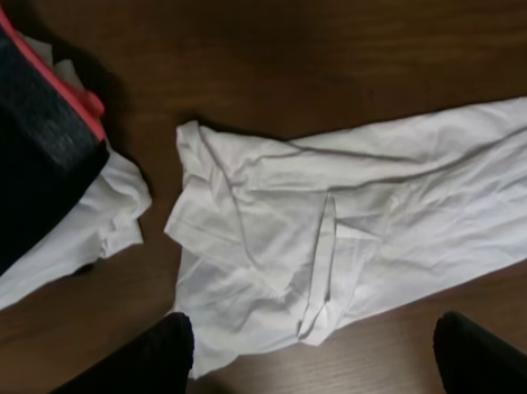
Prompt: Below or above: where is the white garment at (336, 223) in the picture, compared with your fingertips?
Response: Above.

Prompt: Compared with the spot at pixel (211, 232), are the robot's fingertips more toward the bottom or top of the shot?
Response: Bottom.

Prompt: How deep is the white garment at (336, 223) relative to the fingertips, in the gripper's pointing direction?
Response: 27.4 cm.

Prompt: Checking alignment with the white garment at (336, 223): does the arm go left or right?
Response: Right.

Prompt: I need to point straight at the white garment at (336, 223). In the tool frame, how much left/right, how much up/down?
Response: Right: 2.4 cm and down: 12.2 cm.

